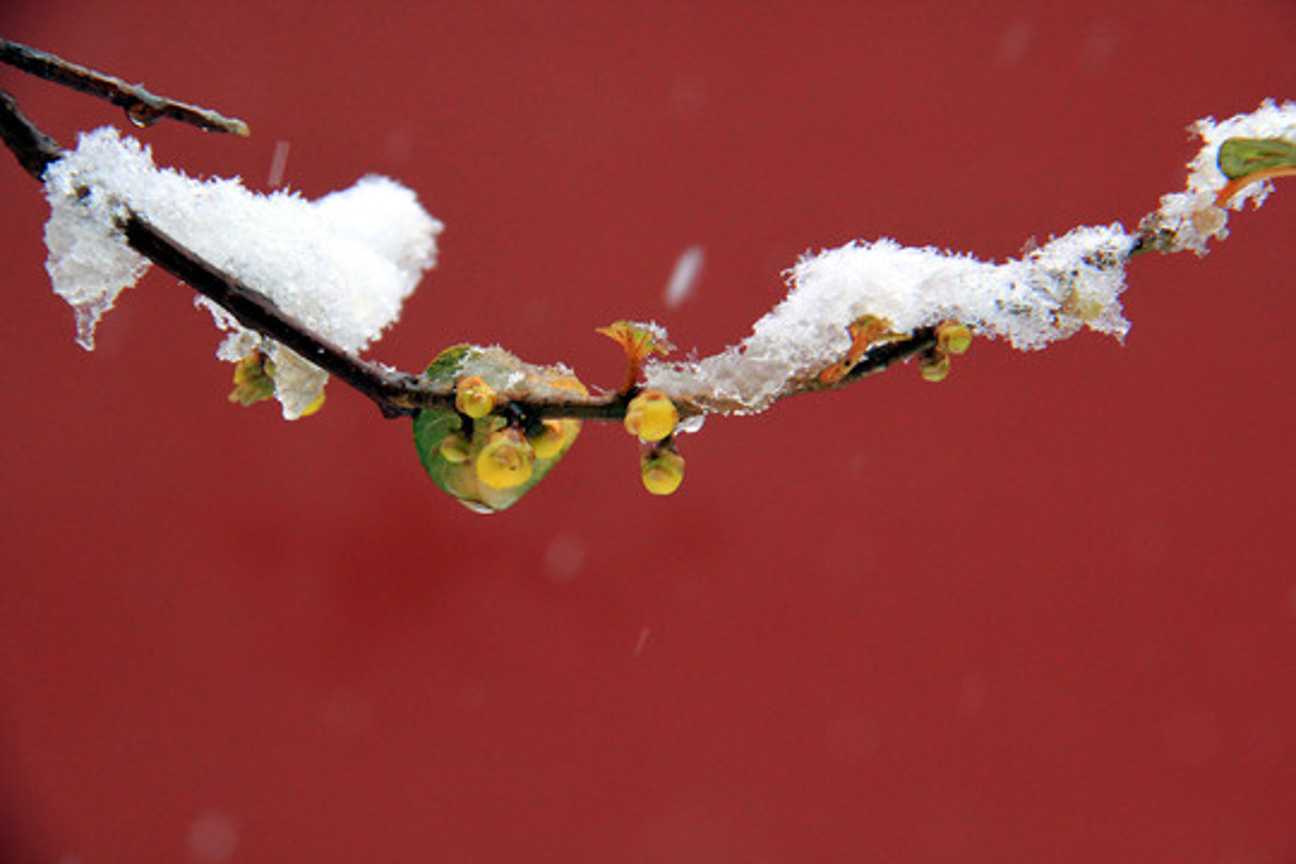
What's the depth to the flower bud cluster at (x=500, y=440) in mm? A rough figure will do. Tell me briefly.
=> About 142 millimeters.
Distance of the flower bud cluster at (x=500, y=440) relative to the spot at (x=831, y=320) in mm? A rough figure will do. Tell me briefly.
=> My estimate is 50 millimeters.
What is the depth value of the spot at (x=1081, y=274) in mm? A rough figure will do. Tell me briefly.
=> 132 millimeters or so.
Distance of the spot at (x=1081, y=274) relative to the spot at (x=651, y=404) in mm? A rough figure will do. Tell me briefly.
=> Somewhere around 60 millimeters.
